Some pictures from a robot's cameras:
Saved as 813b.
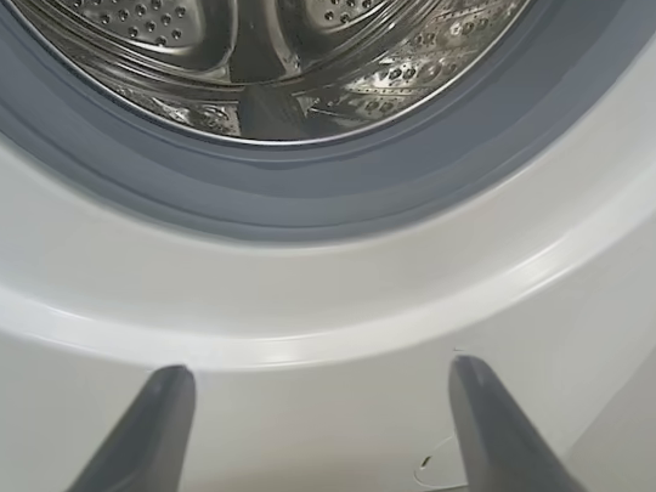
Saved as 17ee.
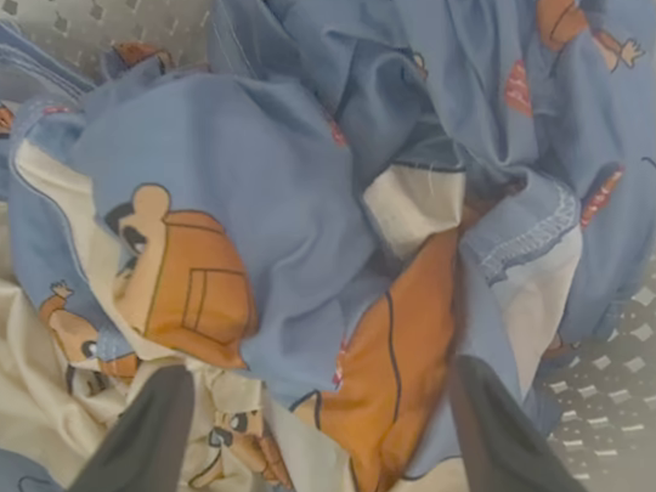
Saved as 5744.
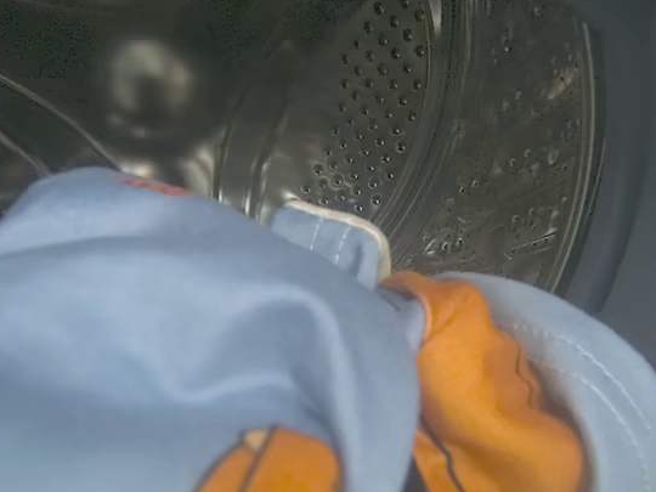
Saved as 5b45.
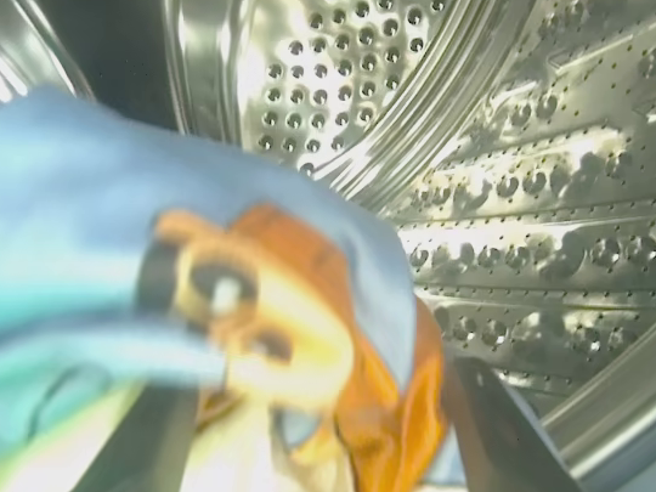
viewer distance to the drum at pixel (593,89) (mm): 313
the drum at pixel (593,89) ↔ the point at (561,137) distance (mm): 28
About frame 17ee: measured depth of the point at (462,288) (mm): 161
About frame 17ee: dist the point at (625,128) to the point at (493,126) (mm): 45
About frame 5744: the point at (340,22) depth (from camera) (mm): 463
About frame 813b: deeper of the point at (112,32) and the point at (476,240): point at (112,32)
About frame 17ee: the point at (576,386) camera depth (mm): 219
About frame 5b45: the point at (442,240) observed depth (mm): 355
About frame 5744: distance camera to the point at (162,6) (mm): 416
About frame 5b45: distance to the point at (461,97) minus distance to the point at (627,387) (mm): 233
